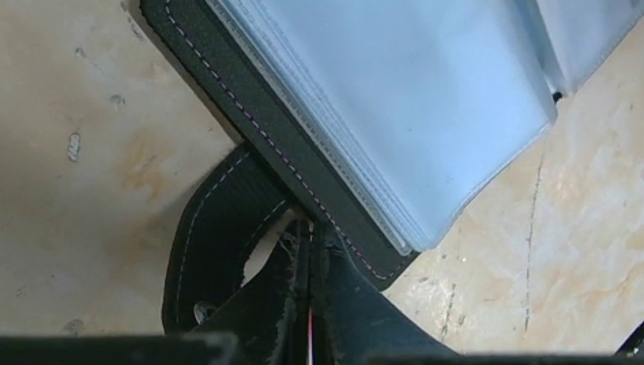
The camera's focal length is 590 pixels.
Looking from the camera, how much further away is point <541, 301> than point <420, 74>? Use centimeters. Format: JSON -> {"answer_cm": 7.5}
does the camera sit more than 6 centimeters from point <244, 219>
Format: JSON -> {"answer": true}
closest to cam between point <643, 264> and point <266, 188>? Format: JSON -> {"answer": "point <266, 188>"}
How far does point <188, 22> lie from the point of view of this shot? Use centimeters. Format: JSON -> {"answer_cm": 11.6}
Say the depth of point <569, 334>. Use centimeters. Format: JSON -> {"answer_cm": 23.8}
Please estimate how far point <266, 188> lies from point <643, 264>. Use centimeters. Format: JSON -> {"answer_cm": 18.9}
